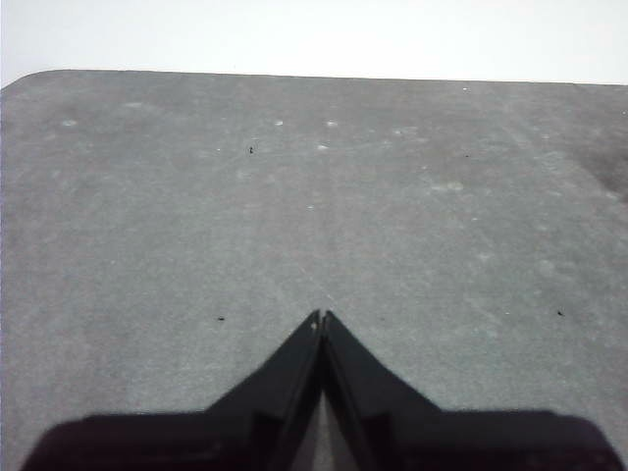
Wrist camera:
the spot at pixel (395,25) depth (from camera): 66.3 centimetres
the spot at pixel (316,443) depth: 21.2 centimetres
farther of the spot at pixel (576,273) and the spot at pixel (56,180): the spot at pixel (56,180)
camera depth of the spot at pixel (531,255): 34.2 centimetres
